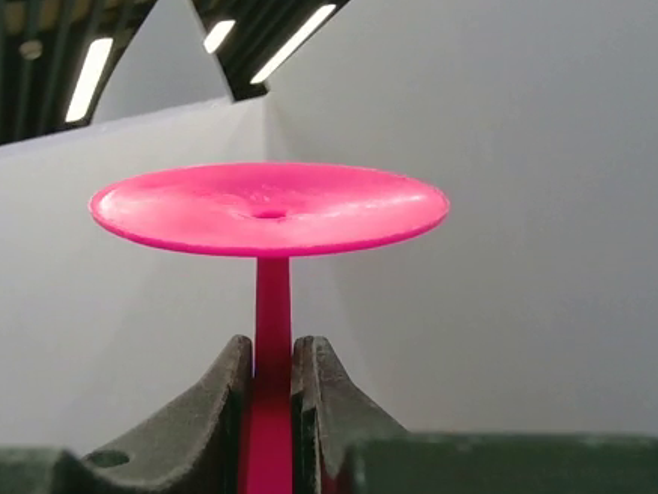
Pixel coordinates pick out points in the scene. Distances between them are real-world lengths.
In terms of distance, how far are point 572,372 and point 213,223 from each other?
0.655 metres

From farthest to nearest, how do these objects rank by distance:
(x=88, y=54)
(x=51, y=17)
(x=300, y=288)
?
(x=88, y=54), (x=51, y=17), (x=300, y=288)

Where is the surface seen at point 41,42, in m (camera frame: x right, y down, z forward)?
(-1.399, -0.992, 2.876)

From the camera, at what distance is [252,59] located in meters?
4.103

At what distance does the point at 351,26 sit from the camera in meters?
0.802

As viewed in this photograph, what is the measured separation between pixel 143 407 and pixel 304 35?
11.659ft

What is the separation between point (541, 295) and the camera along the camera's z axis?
68.2 cm

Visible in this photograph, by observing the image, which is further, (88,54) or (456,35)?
(88,54)

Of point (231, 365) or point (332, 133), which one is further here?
point (332, 133)

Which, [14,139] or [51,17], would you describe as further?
[14,139]

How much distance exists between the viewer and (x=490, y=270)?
733 millimetres

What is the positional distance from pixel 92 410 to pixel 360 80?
584 millimetres

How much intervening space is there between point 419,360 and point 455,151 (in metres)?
0.336

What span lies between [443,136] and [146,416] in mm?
559

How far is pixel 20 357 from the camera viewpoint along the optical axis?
0.769 metres

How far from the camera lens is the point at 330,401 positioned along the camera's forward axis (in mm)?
96

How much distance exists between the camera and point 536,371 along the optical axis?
0.721m

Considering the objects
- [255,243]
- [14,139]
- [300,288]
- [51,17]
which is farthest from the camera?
[14,139]

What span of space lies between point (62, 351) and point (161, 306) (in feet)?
0.492

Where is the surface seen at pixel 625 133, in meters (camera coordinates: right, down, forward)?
(0.269, -0.103, 0.548)

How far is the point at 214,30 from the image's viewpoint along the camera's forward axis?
349.4 centimetres

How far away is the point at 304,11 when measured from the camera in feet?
12.198

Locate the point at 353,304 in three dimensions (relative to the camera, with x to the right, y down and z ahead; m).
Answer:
(0.040, 0.097, 0.989)
